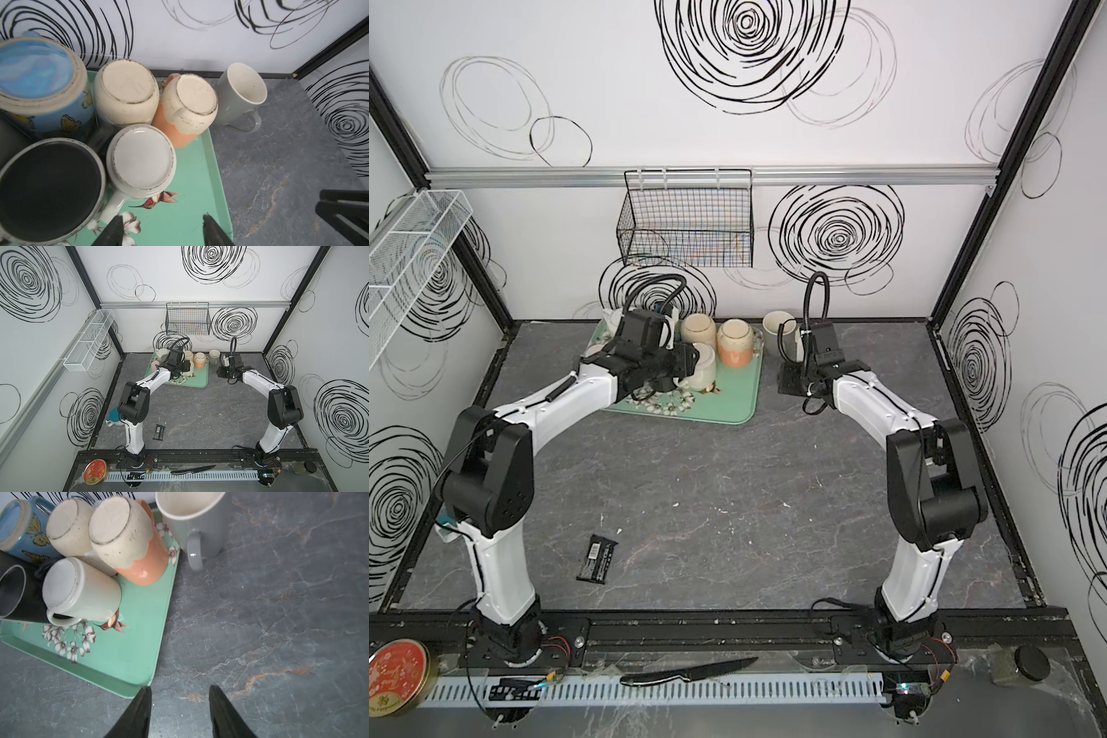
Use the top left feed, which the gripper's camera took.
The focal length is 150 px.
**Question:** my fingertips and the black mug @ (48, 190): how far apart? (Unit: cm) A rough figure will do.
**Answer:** 10 cm.

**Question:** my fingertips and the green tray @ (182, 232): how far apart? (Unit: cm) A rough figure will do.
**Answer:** 16 cm.

